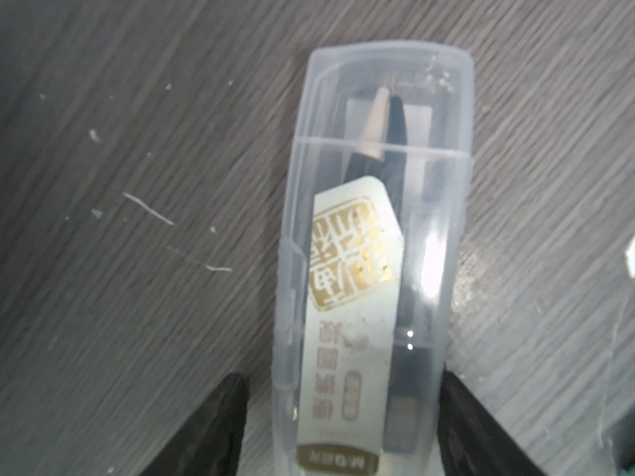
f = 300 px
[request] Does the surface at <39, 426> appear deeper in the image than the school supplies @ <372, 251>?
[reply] Yes
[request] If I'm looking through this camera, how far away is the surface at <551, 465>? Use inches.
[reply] 3.8 in
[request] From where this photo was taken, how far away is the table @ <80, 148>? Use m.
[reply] 0.090 m
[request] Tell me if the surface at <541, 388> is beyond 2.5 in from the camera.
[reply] Yes
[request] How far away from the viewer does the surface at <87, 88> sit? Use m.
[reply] 0.087 m
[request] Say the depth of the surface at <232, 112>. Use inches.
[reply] 3.3 in
